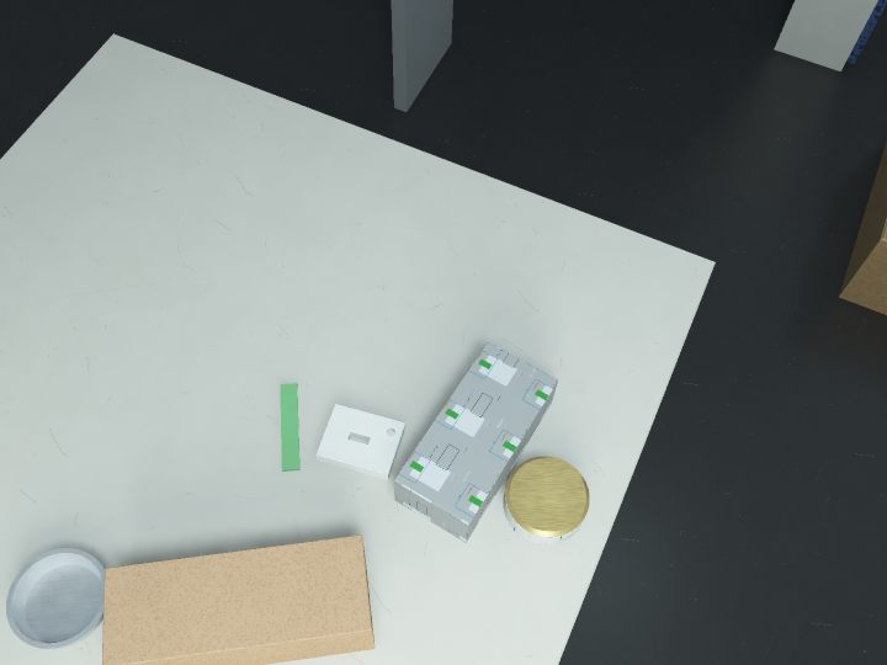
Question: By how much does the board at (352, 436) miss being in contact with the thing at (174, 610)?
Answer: About 8.7 centimetres

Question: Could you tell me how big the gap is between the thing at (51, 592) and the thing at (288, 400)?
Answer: About 19.4 centimetres

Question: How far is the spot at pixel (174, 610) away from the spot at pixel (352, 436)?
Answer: About 25.9 centimetres

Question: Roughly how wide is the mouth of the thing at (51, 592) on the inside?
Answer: About 8.5 centimetres

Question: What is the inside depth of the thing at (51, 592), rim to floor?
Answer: About 2.2 centimetres

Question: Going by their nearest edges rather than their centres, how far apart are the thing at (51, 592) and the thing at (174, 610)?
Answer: About 1.0 centimetres

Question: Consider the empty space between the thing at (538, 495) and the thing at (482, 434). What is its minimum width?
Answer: About 0.6 centimetres

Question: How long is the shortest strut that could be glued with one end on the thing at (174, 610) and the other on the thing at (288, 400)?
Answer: About 10.3 centimetres

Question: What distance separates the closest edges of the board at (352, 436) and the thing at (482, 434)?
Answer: About 1.8 centimetres

